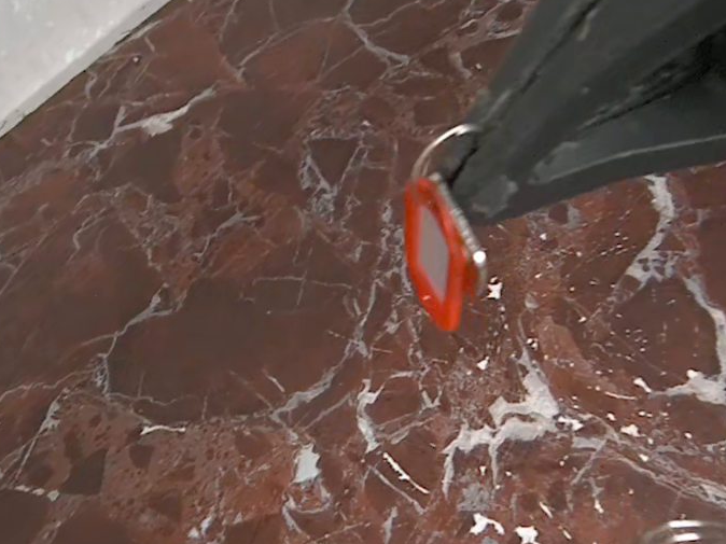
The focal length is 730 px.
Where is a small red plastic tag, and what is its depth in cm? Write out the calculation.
Pixel: (436, 250)
Edges: (408, 187), (460, 314)
Apparent size = √((460 - 408)² + (314 - 187)²) = 137 px
True size ≈ 2.8 cm
Distance from the camera = focal length × true size / apparent size = 730 × 2.8 / 137 = 14.9 cm
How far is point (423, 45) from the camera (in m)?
0.592
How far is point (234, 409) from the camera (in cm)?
43.9
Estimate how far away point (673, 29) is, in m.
0.120
